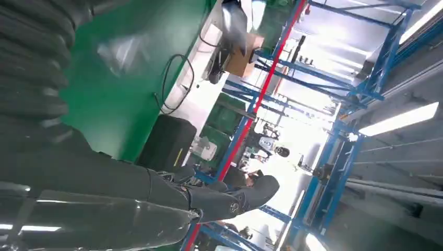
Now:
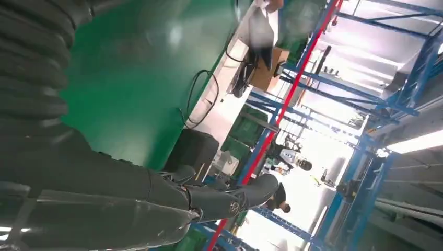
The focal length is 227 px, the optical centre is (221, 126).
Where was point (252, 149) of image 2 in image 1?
[231, 138]
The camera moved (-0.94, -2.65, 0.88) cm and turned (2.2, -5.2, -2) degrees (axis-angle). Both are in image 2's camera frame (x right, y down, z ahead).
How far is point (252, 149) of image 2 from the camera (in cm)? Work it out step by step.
Match in image 1: (231, 138)
Lens distortion: small
Corrected for the turn = (231, 138) rotated by (-2.2, 5.2, 2) degrees = (251, 148)
Parallax in x = 251 - 252 = -1 px, too small to triangulate
Estimated depth ~ 271.7 cm
